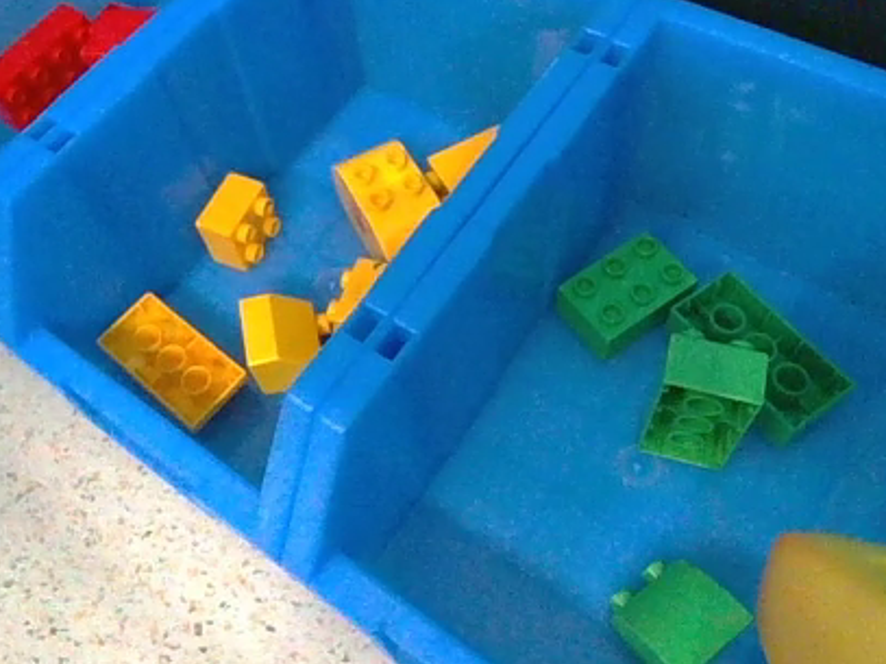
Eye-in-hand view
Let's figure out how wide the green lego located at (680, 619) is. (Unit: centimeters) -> 3.4
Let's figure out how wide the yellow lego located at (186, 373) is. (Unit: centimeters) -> 3.1
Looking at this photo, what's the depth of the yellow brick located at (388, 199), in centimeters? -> 36.5
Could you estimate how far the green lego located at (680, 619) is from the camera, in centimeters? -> 27.3
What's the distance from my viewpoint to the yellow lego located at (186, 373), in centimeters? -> 35.6
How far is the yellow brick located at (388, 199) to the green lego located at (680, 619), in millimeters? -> 192
